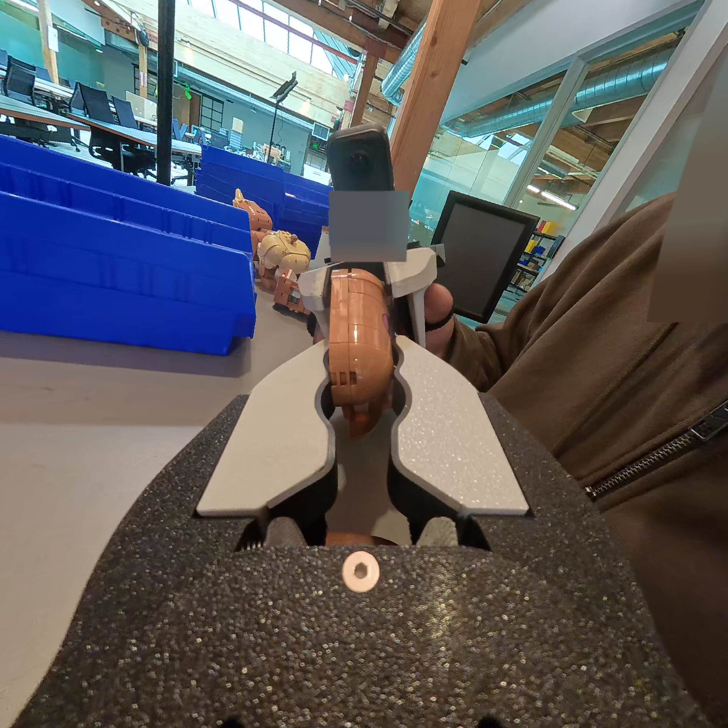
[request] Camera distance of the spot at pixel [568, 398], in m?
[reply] That's 0.239 m.
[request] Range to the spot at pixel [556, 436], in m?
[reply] Looks like 0.230 m.
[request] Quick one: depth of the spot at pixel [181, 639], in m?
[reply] Depth: 0.043 m.
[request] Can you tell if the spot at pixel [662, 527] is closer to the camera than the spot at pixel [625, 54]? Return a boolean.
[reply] True
